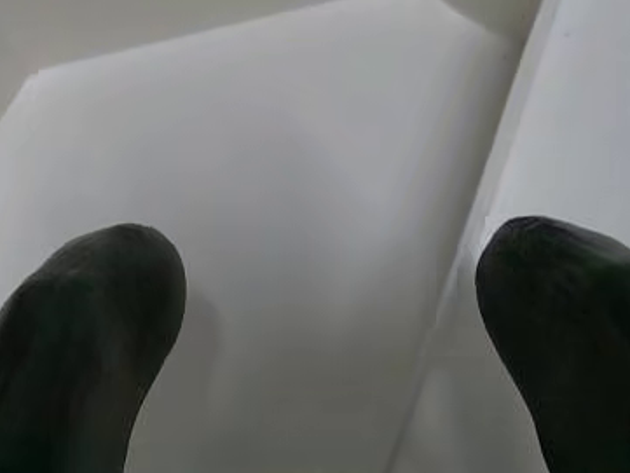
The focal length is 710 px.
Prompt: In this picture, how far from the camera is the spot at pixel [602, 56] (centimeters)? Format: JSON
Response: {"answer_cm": 14.4}

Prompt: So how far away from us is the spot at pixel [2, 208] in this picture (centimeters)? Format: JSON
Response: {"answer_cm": 16.1}

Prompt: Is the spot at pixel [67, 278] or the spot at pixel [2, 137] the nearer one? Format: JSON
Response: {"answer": "spot at pixel [67, 278]"}

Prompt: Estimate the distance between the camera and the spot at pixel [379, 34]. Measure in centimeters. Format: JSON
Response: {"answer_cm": 16.1}

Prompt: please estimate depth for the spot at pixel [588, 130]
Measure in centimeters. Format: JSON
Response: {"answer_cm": 13.7}

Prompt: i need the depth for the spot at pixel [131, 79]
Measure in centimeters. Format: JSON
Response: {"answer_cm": 17.3}

